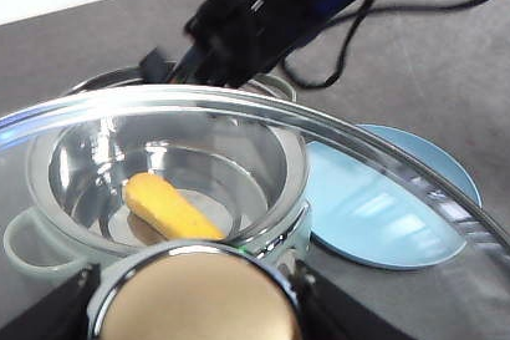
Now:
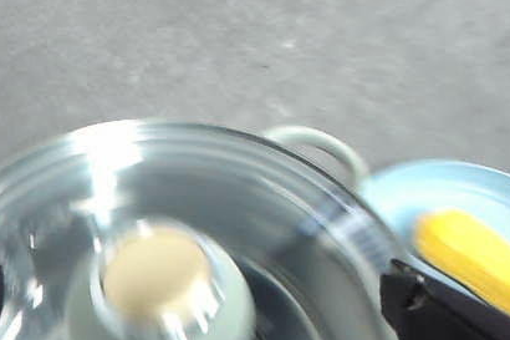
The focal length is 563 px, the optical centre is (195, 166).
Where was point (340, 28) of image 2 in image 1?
[324, 50]
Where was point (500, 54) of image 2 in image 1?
[436, 72]
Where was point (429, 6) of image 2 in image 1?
[391, 41]
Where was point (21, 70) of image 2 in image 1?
[106, 60]
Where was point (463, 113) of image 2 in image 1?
[400, 105]
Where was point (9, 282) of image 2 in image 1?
[98, 131]
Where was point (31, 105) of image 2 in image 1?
hidden
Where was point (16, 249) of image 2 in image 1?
hidden
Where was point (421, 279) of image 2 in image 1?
on the gripper
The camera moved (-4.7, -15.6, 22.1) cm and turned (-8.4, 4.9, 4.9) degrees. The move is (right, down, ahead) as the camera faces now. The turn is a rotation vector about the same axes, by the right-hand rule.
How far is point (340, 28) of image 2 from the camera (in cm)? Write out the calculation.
Match in image 1: (324, 50)
Lens distortion: small
With the camera's turn undone = (324, 50) rotated by (8.4, -4.9, -4.9) degrees = (264, -46)
Parallax in x = 264 - 340 = -76 px
Pixels from centre = 264 - 195 = 69 px
Depth = (focal length * move right - pixels from centre * move ahead) / parallax = (563 * (-4.7) - 69 * 22.1) / (-76) = (-2646.1 - 1524.9) / (-76) = -4171 / (-76) = 54.9 cm
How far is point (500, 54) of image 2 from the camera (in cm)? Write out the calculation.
Match in image 1: (436, 72)
Lens distortion: small
With the camera's turn undone = (436, 72) rotated by (8.4, -4.9, -4.9) degrees = (376, -30)
Parallax in x = 376 - 500 = -124 px
Pixels from centre = 376 - 195 = 181 px
Depth = (focal length * move right - pixels from centre * move ahead) / parallax = (563 * (-4.7) - 181 * 22.1) / (-124) = (-2646.1 - 4000.1) / (-124) = -6646.2 / (-124) = 53.6 cm
